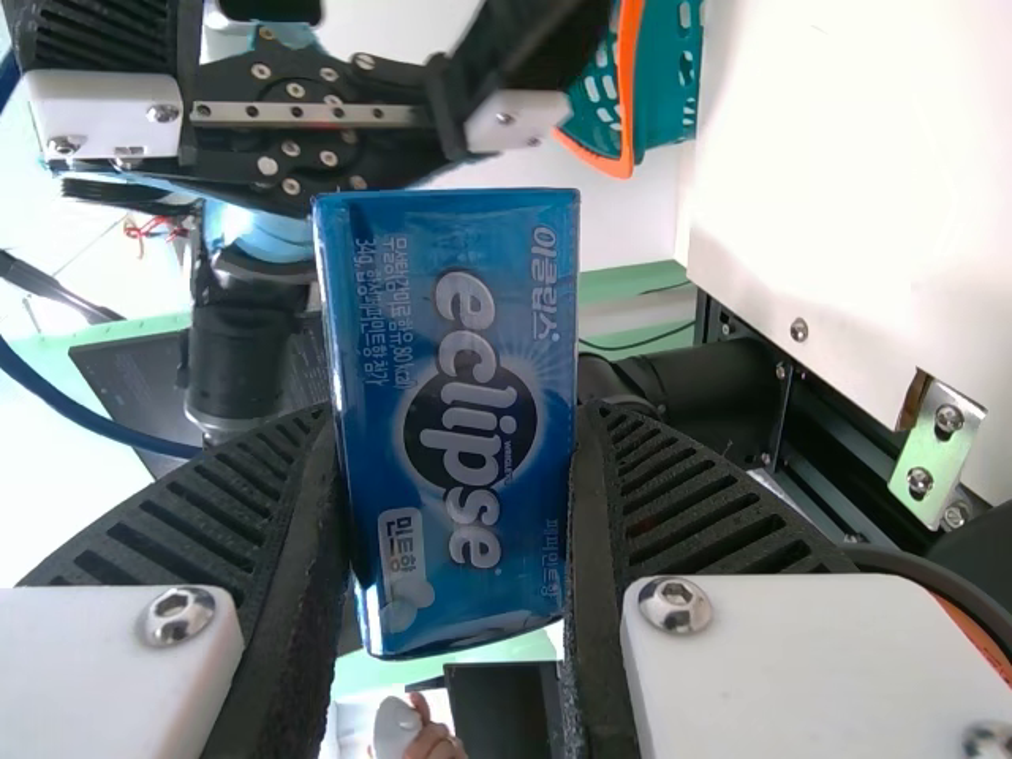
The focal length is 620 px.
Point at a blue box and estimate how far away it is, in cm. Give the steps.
Position in the image: (451, 285)
Edges: (446, 192), (453, 648)
Apparent size = sqrt((453 - 446)^2 + (648 - 192)^2) = 456 px
Real size ≈ 7.3 cm
Depth = focal length * real size / apparent size = 620 * 7.3 / 456 = 9.9 cm
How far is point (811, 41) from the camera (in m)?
0.32
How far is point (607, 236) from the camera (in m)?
0.78
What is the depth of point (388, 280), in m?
0.09
